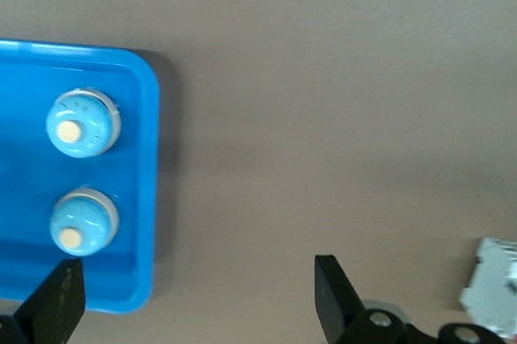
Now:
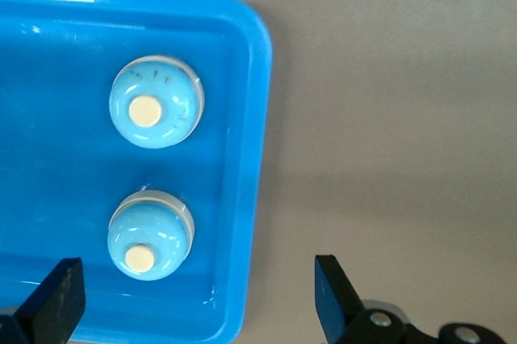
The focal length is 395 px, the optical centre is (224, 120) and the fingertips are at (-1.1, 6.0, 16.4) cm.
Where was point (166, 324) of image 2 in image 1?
[97, 290]
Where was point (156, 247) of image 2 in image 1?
[83, 230]
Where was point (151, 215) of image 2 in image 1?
[81, 207]
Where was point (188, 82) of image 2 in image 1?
[103, 109]
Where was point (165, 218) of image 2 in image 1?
[91, 209]
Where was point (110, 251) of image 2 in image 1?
[51, 232]
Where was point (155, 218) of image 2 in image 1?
[84, 209]
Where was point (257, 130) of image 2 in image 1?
[151, 144]
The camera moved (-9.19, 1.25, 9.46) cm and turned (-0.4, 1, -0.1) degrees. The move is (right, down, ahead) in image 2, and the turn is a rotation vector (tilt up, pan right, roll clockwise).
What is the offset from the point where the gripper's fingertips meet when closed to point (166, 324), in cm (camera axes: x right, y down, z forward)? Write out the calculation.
Same point in image 1: (97, 290)
Lens distortion: small
Without the rotation = (97, 290) rotated by (0.4, -1, 0.1) degrees = (89, 287)
Disparity in x = 89 - 166 = -77 px
Pixels from centre = 89 - 224 = -135 px
Depth = (focal length * move right - pixels from centre * move ahead) / disparity = (395 * (-9.19) - (-135) * 9.46) / (-77) = (-3630.05 - (-1277.1)) / (-77) = -2352.95 / (-77) = 30.6 cm
Right of the camera: about -4.6 cm
Down from the camera: about 16.0 cm
Offset = (right, down, depth) - fingertips = (-4.6, 16.0, 30.6) - (-1.1, 6.0, 16.4) = (-3.5, 10.0, 14.2) cm
Is that point where the fingertips would close? no
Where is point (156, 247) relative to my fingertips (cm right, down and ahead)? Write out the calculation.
Same point in image 1: (83, 230)
Lens distortion: small
Without the rotation = (83, 230) rotated by (0.4, -1, 0.1) degrees = (75, 227)
Disparity in x = 75 - 156 = -81 px
Pixels from centre = 75 - 224 = -149 px
Depth = (focal length * move right - pixels from centre * move ahead) / disparity = (395 * (-9.19) - (-149) * 9.46) / (-81) = (-3630.05 - (-1409.54)) / (-81) = -2220.51 / (-81) = 27.4 cm
Right of the camera = (x - centre x) * depth / focal length = (156 - 224) * 27.4 / 395 = -4.7 cm
Down from the camera = (y - centre y) * depth / focal length = (247 - 120) * 27.4 / 395 = 8.8 cm
Offset = (right, down, depth) - fingertips = (-4.7, 8.8, 27.4) - (-1.1, 6.0, 16.4) = (-3.6, 2.8, 11.0) cm
Is that point where the fingertips would close? no
